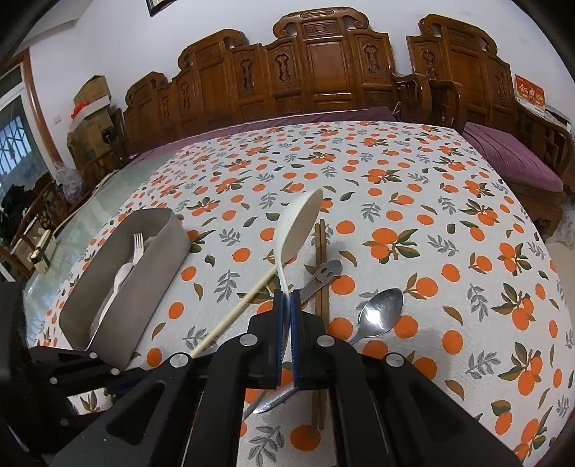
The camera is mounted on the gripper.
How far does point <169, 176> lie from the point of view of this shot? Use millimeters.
I'd estimate 494 mm.

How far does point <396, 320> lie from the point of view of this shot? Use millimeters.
I'd estimate 155 mm.

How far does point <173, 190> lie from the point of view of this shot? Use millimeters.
I'd estimate 422 mm.

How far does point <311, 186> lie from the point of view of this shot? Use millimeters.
I'd estimate 310 mm.

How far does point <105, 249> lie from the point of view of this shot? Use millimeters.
I'd estimate 240 mm.

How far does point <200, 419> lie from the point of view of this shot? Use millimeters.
I'd estimate 41 mm.

